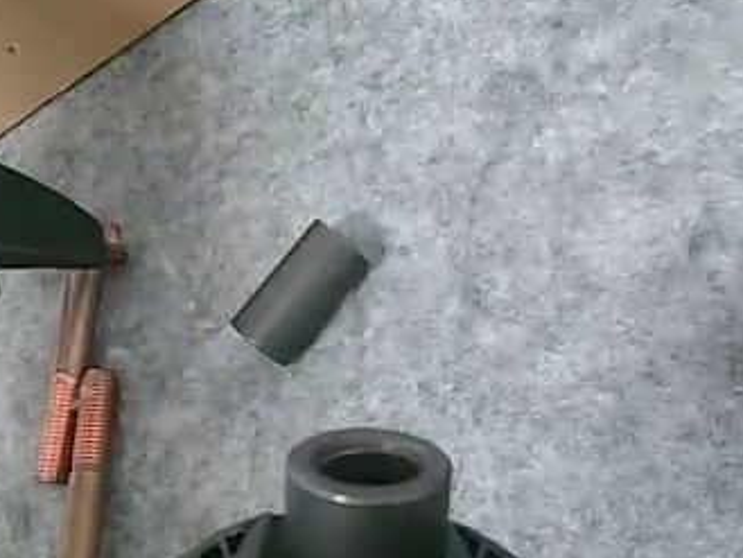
Which image direction, right or left, takes a centred tool away from the bolts at <80, 432>?
right
The bolts at <80, 432> would fall on which page of a book spread, left or right, if the image is printed as-is?
left
